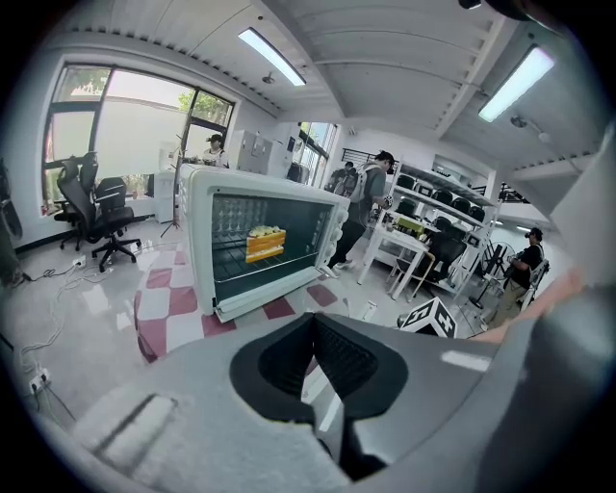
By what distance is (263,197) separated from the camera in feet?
0.825

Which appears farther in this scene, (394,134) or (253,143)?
(253,143)

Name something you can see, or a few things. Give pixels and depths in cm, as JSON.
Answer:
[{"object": "oven", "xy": [261, 245], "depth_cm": 31.4}]

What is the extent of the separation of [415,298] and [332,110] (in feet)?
13.104

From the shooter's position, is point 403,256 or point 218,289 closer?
point 218,289

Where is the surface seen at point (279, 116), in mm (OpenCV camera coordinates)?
(-834, -3478, 3165)

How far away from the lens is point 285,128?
358.7 cm

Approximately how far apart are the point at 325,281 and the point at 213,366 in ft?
1.484

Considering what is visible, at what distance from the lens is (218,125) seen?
237.7 centimetres

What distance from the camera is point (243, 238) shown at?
0.273 m

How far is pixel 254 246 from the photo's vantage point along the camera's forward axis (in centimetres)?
30.0

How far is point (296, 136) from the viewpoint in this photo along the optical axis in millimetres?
4043

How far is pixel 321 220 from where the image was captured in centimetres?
43.9

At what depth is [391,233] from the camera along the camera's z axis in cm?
165.9

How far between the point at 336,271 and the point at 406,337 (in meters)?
1.980

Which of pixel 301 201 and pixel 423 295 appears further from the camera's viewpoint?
pixel 423 295

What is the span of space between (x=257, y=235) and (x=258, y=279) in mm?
103

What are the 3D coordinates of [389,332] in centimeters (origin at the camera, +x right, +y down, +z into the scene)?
(4.5, 5.1, 7.0)
